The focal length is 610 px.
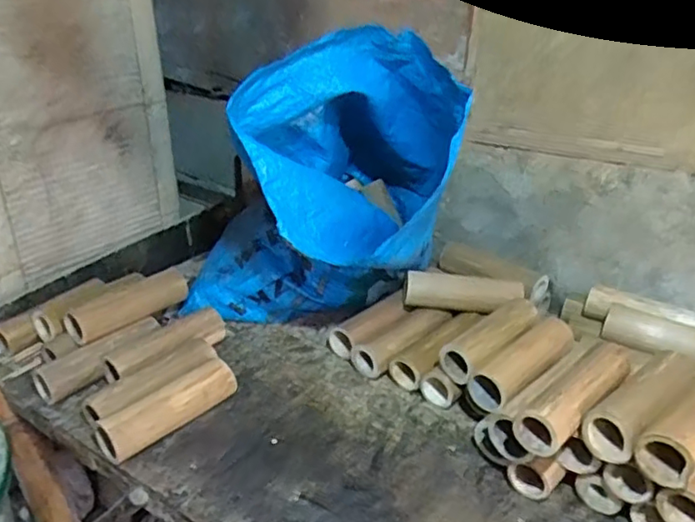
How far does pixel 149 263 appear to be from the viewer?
3.846 feet

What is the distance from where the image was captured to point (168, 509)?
0.705 metres

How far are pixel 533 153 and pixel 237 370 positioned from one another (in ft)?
2.004

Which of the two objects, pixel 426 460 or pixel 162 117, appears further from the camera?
pixel 162 117

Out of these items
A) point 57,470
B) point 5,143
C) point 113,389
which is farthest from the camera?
point 57,470

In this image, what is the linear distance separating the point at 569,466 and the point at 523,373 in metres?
0.116

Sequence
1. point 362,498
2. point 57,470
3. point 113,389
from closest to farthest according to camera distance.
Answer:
1. point 362,498
2. point 113,389
3. point 57,470

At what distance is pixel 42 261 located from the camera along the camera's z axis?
102.7 centimetres

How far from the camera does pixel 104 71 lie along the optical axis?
3.295 ft

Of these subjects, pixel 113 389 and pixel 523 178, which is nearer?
pixel 113 389

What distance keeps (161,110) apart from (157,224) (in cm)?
21.4

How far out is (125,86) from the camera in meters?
1.038

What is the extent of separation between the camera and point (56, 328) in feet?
3.031

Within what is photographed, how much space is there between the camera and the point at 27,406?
871 mm

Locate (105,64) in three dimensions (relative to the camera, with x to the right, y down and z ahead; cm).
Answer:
(-39.5, -32.0, 100.2)

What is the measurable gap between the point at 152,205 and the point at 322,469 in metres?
0.649

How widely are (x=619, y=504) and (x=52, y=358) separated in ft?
2.512

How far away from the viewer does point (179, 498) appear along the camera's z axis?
0.699 m

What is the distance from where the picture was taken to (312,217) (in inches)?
31.64

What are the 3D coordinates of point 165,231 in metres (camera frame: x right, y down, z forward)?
(-0.352, -0.057, 1.187)

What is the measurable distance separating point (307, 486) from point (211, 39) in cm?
112.6

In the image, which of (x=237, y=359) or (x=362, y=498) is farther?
(x=237, y=359)

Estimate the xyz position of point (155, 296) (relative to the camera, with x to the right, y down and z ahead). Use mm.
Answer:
(-301, 56, 962)
